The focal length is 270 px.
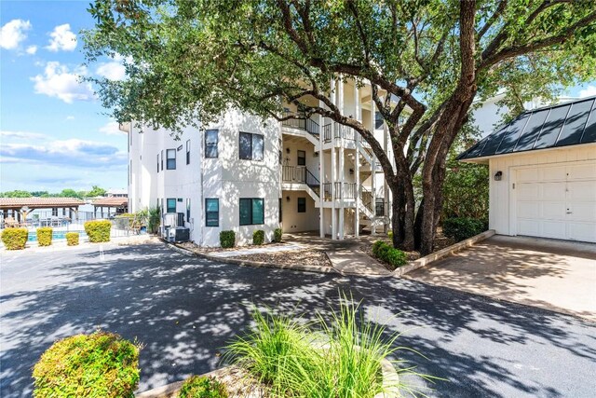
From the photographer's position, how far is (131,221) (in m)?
21.0

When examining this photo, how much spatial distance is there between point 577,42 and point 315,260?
30.8ft

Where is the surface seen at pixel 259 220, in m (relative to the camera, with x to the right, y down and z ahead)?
(-2.03, 1.13, 14.10)

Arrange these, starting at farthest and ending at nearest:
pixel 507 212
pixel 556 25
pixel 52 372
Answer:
pixel 507 212
pixel 556 25
pixel 52 372

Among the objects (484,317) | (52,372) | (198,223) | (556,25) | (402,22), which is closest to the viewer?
(52,372)

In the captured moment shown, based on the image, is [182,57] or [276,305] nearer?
[276,305]

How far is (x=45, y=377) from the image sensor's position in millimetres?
2236

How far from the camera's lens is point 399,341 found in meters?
4.20

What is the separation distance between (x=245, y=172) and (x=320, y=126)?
5.21m

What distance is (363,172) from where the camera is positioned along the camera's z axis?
1825cm

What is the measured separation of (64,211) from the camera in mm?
31406

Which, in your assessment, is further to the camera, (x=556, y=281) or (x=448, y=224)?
(x=448, y=224)

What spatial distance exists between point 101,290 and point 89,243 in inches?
419

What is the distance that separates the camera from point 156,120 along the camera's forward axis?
996 centimetres

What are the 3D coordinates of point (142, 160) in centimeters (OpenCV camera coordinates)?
(-1266, -312, 2191)

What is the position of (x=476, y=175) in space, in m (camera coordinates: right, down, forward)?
(9.05, -1.18, 13.61)

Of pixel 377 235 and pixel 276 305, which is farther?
pixel 377 235

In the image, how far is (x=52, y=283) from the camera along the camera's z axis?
8047 millimetres

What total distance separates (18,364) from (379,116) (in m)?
20.1

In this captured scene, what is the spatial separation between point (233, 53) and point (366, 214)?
1131 cm

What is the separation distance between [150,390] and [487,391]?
12.6ft

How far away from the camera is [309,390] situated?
95.3 inches

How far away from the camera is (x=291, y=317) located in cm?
513
